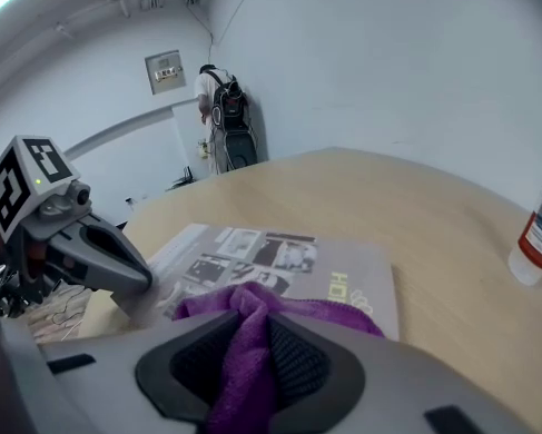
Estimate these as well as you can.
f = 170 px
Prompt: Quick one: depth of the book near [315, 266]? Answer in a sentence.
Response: That's 0.5 feet.

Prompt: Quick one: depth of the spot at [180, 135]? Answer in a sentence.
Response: That's 7.2 feet.

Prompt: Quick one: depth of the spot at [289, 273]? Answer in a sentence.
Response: That's 0.5 feet.

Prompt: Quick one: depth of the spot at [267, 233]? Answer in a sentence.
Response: That's 0.7 feet.

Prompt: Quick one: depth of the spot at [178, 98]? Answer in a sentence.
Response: That's 6.3 feet.

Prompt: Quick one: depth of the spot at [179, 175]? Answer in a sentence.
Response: That's 8.1 feet.

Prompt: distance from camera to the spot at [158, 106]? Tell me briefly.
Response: Approximately 6.0 feet.

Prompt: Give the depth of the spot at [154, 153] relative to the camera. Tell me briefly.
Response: Looks like 7.0 feet.

